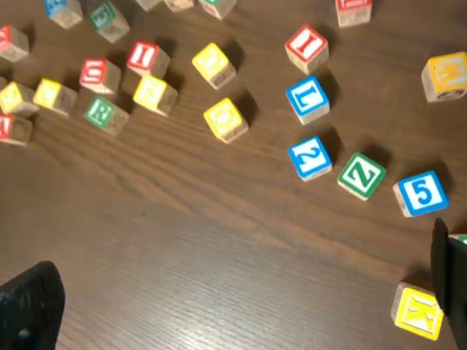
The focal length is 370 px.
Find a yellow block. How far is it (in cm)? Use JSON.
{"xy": [421, 315], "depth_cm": 27.5}
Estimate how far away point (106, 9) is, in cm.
42.0
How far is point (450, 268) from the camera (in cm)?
8.5
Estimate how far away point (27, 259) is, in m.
0.420
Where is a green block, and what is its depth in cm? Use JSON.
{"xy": [363, 174], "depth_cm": 30.7}
